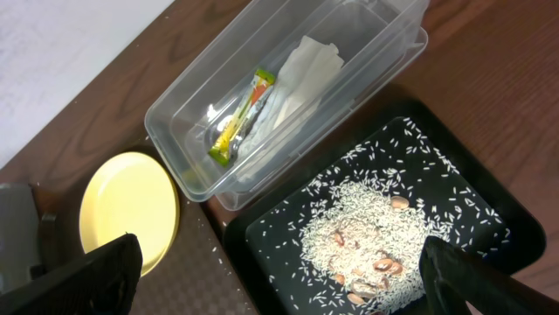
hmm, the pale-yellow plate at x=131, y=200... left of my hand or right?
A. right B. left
B
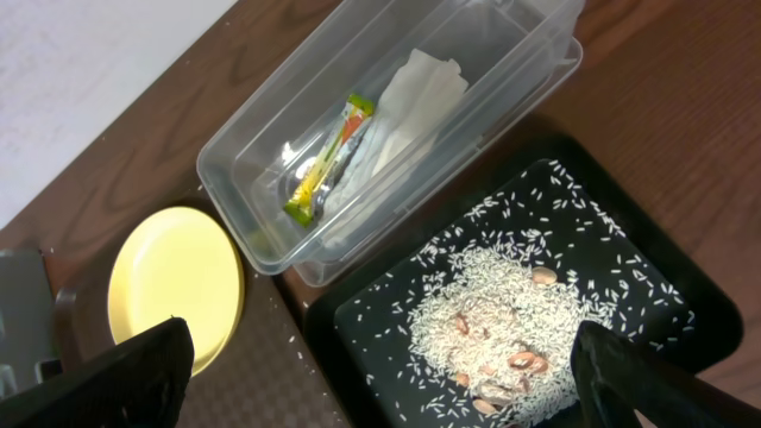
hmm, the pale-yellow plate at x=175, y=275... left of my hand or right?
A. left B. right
A
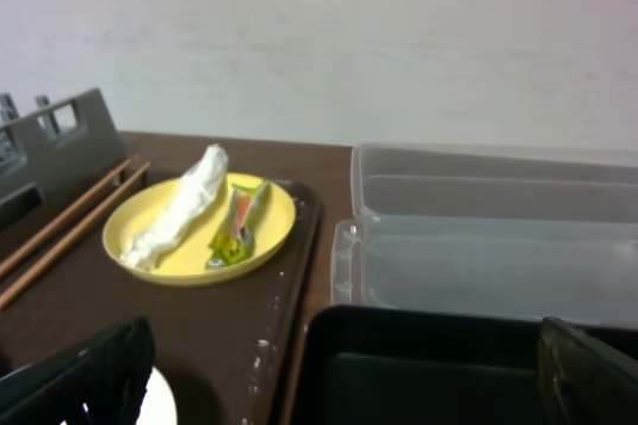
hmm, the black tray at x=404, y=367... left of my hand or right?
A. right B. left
A
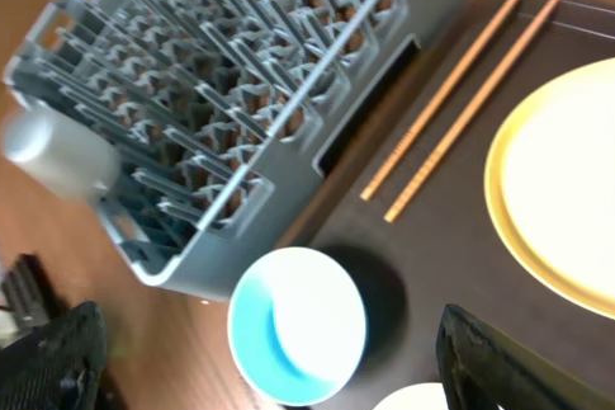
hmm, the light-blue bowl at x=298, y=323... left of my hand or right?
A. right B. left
A
